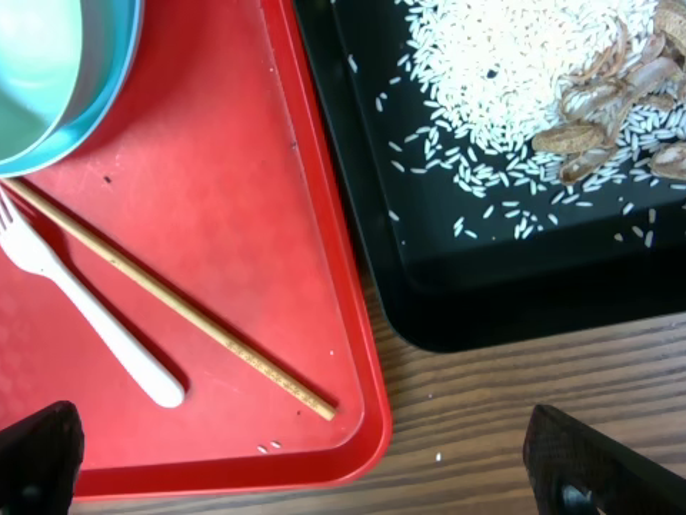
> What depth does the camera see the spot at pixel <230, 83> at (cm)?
Its depth is about 20.5 cm.
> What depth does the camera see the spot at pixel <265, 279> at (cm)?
Its depth is about 23.8 cm.
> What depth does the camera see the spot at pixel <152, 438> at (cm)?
Its depth is about 28.6 cm.
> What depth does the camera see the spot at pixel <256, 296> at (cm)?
Its depth is about 24.2 cm.
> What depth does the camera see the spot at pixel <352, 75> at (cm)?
Its depth is about 19.9 cm.
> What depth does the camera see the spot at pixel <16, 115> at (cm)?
Its depth is about 20.8 cm.
